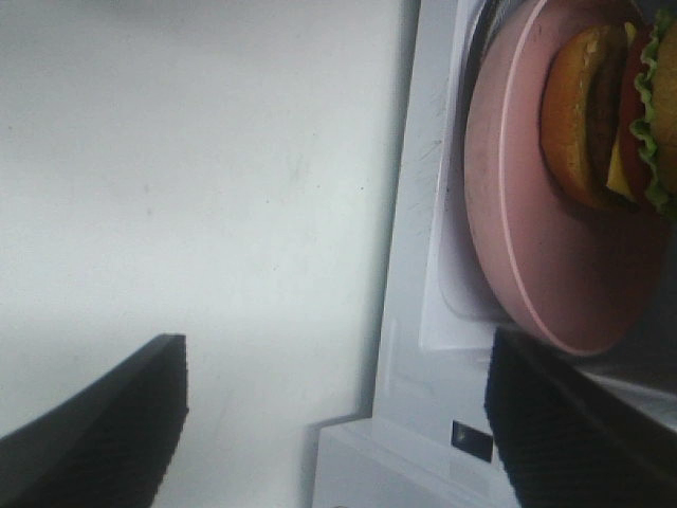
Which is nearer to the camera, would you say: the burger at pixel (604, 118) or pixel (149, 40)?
Pixel (149, 40).
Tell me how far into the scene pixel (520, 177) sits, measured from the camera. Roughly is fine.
Around 30 centimetres.
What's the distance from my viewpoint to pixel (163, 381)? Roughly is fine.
Around 10 centimetres.
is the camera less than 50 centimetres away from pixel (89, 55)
Yes.
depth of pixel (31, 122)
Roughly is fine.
Around 20 centimetres.
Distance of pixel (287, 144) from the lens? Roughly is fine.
Around 27 centimetres.
